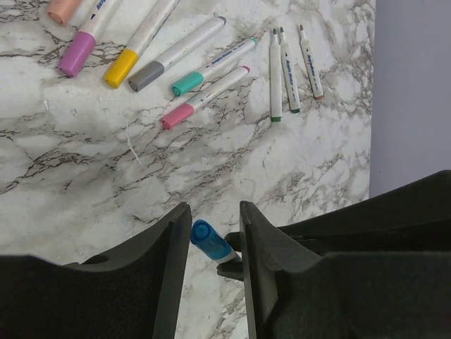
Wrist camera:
Camera view: the green cap near (190, 81) left or right of the gripper? Left.
Tell me the along-axis distance from the gripper's tips to the green cap near (190, 81). 14.6 cm.
Quick sanity check: is the small blue pen cap near (207, 240) closer than 0.77 cm to the end effector tips? Answer yes or no. No.
